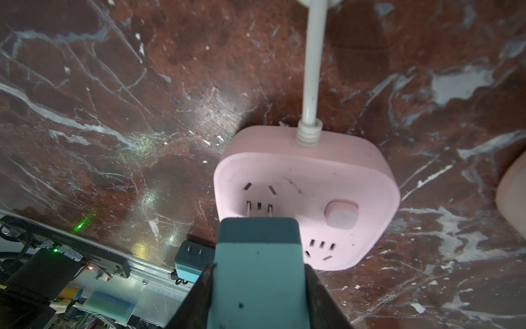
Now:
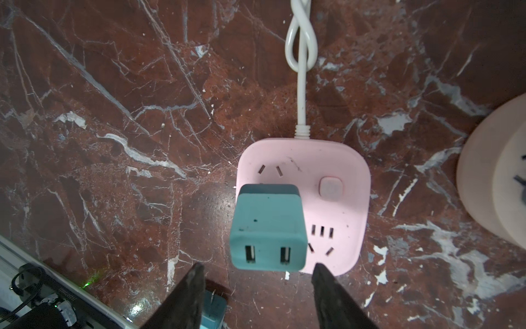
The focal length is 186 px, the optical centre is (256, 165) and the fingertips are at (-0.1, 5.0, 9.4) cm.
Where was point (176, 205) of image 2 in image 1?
[137, 176]
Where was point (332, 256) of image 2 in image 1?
[329, 261]
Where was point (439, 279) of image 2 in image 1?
[426, 248]
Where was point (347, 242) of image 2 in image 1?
[348, 255]
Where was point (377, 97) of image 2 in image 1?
[451, 33]
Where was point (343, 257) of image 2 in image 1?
[341, 263]
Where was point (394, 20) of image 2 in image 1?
out of view
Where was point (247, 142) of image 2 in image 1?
[213, 105]
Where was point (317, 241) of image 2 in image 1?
[314, 250]
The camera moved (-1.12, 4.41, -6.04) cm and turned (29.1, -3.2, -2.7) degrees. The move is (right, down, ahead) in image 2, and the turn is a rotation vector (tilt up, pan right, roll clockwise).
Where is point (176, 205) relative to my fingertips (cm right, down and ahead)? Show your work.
In image 1: (137, 176)
Lens distortion: small
Corrected for the turn = (137, 176) rotated by (-29.1, 3.2, 2.7) degrees = (130, 274)
Shift in y = 274 - 205 = 69 px
Pixels from centre = 274 - 165 = 109 px
Depth = (focal length * move down - pixels from centre * move ahead) / shift = (186 * 4.41 - 109 * (-6.04)) / 69 = (820.26 - (-658.36)) / 69 = 1478.62 / 69 = 21.4 cm
Right of the camera ~ -9.2 cm
Down from the camera ~ 4.3 cm
Offset = (right, down, depth) - fingertips = (-9.2, 4.3, 21.4) - (-0.1, 5.0, 9.4) = (-9.1, -0.7, 12.0) cm
Between the fingers? no
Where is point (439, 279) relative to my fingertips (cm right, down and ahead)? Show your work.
In image 1: (426, 248)
Lens distortion: small
Corrected for the turn = (426, 248) rotated by (-29.1, 3.2, 2.7) degrees = (545, 447)
Shift in y = 447 - 279 = 168 px
Pixels from centre = 447 - 165 = 282 px
Depth = (focal length * move down - pixels from centre * move ahead) / shift = (186 * 4.41 - 282 * (-6.04)) / 168 = (820.26 - (-1703.28)) / 168 = 2523.54 / 168 = 15.0 cm
Right of the camera ~ 14.9 cm
Down from the camera ~ 8.6 cm
Offset = (right, down, depth) - fingertips = (14.9, 8.6, 15.0) - (-0.1, 5.0, 9.4) = (15.0, 3.6, 5.6) cm
Between the fingers? no
